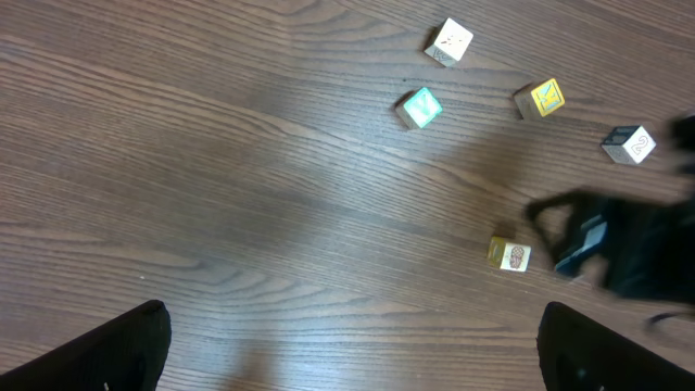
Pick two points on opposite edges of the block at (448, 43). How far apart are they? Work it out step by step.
True size ≈ 3.3 cm
Edges: (435, 34), (463, 53)
Size in the image = √((463 − 435)² + (53 − 34)²) = 34 px
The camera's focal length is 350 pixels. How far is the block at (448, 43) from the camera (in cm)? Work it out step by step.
Depth = focal length × true size ÷ size in the image = 350 × 3.3 ÷ 34 = 34.0 cm
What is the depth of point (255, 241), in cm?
36.6
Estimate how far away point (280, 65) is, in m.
0.346
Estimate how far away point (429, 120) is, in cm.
34.3
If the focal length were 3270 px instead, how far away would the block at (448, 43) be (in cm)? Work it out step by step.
Depth = focal length × true size ÷ size in the image = 3270 × 3.3 ÷ 34 = 317.4 cm
